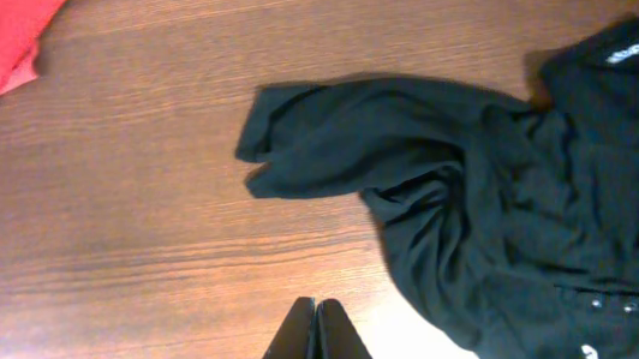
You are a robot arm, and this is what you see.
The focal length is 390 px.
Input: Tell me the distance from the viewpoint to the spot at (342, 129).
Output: 40.0 centimetres.
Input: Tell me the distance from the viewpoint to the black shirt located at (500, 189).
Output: 40.0 centimetres.
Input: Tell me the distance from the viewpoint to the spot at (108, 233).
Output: 41.5 centimetres.
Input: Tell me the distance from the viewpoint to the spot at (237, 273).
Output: 41.4 centimetres.
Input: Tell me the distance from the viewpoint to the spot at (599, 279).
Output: 41.1 centimetres.
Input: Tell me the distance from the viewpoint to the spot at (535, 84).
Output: 41.8 centimetres.
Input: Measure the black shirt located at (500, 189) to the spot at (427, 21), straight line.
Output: 19.5 centimetres.
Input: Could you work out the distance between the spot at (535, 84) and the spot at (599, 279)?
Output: 21.7 centimetres.
